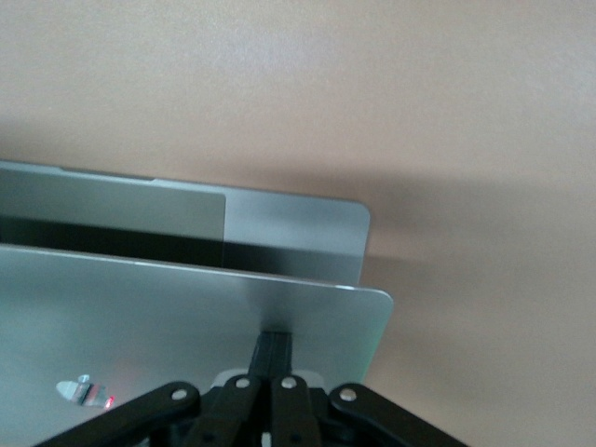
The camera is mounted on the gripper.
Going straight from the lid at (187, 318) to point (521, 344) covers 22.3 cm.
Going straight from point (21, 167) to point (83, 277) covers 10.5 cm.
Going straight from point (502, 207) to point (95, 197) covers 24.1 cm.
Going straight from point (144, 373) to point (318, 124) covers 15.8 cm.
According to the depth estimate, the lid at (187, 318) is 15.7 cm from the camera.
